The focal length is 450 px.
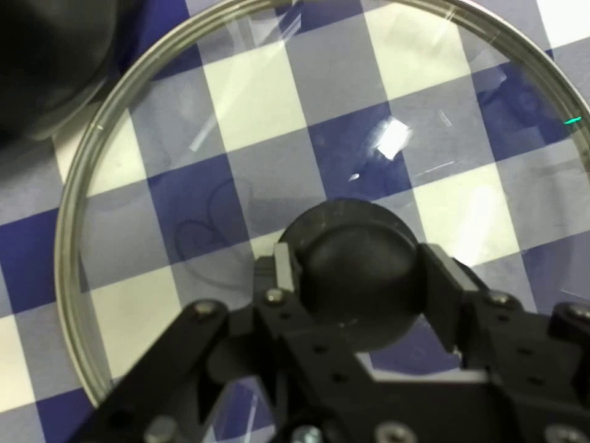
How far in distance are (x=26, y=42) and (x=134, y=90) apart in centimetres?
6.6

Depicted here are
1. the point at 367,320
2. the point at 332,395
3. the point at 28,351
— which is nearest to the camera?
the point at 332,395

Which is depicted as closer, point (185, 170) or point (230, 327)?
point (230, 327)

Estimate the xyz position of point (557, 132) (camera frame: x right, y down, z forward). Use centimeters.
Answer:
(12.5, -4.3, 22.3)

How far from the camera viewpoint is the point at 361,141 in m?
0.22

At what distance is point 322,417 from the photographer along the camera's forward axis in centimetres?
8.2

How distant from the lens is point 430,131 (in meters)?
0.22

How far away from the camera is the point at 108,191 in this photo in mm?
217

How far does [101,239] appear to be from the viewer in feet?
0.71

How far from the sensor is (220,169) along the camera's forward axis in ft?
0.72

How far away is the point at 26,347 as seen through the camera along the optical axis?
215 mm

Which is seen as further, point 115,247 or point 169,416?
point 115,247

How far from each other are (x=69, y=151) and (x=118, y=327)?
9.0 cm

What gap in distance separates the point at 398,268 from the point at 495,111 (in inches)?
4.43

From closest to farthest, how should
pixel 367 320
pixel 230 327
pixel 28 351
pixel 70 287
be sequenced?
pixel 230 327
pixel 367 320
pixel 70 287
pixel 28 351

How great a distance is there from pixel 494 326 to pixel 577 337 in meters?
0.03

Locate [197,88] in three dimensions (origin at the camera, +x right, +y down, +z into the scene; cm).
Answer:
(-4.8, -6.5, 21.8)

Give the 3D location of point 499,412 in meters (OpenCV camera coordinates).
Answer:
(0.039, 0.037, 0.089)

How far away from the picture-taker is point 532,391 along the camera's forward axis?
8.7 cm

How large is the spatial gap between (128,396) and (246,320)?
41 millimetres

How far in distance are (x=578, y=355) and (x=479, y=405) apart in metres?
0.04

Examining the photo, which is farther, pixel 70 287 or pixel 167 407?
pixel 70 287

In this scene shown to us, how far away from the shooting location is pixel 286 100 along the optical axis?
219 millimetres
